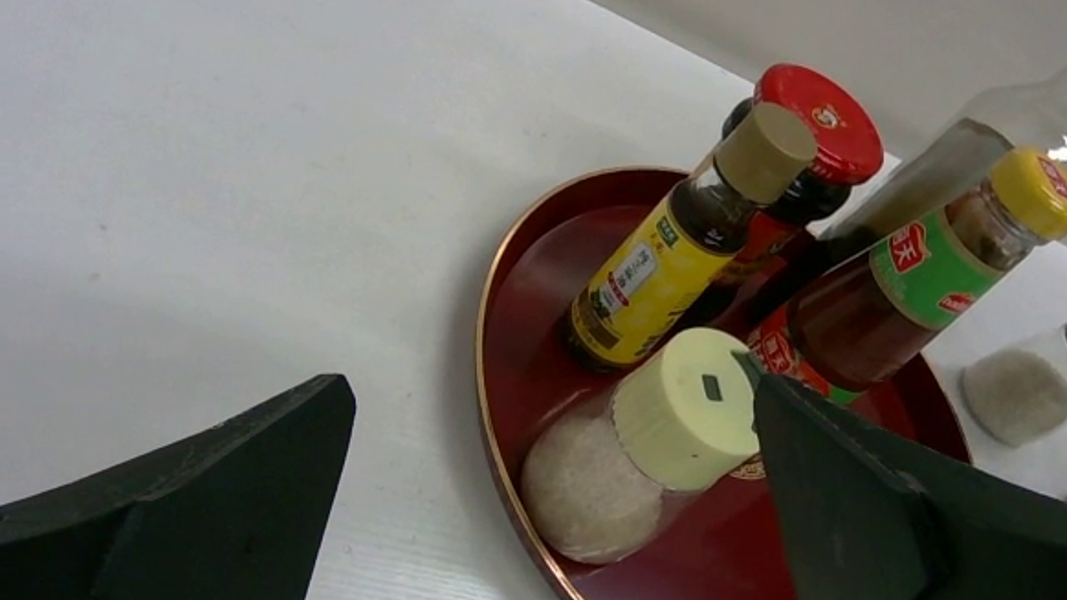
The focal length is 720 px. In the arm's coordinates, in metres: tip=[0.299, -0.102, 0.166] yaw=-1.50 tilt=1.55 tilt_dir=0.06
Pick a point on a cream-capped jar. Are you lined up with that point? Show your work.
Cream-capped jar: pixel (682, 411)
Spot straight below the gripper: (368, 590)
Offset right in the image ≈ 0.065 m
Offset up in the image ≈ 0.034 m
Image right, in the arm's axes = (cos(yaw), sin(yaw)) = (cos(-1.50), sin(-1.50)) = (0.071, -0.997)
Image up, in the arm's axes = (-sin(yaw), cos(yaw)) = (0.997, 0.071)
Move = offset right · image right + offset up · image up = 0.065 · (0.071, -0.997) + 0.034 · (0.997, 0.071) = (0.039, -0.062) m
Goal = tip + move = (0.299, -0.102) + (0.039, -0.062) = (0.338, -0.164) m
Distance to move = √(0.039² + (-0.062)²) = 0.073 m
Lined up (within 0.02 m)? 0.073 ≥ 0.02, so no
